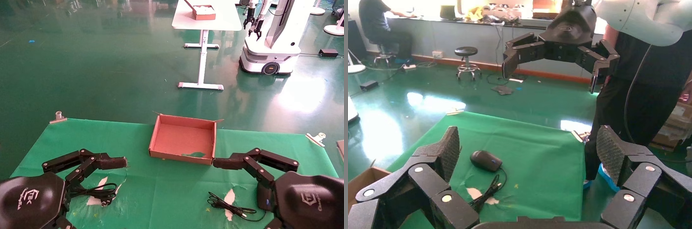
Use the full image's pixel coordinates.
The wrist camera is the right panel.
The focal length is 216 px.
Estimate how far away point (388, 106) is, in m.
2.58
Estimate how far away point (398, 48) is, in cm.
392.6
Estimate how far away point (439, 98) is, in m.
2.79
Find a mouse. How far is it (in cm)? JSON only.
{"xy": [485, 160], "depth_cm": 66.9}
